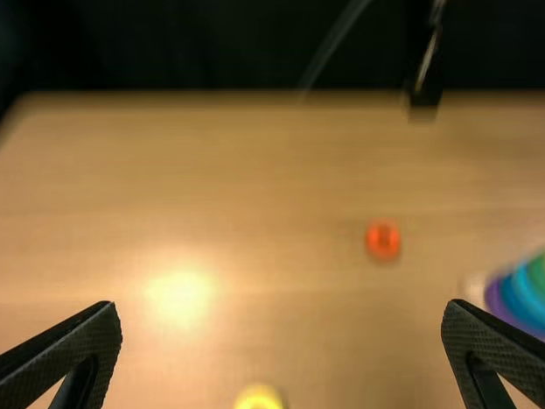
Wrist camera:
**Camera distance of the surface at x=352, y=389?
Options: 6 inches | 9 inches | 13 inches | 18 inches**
13 inches

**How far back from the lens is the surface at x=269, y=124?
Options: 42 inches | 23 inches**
23 inches

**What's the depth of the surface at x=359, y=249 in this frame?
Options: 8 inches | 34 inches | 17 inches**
17 inches

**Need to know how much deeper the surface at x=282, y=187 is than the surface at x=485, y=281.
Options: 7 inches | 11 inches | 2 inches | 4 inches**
4 inches

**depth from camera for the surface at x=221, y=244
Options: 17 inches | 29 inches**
17 inches

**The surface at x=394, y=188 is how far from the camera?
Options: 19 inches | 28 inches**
19 inches

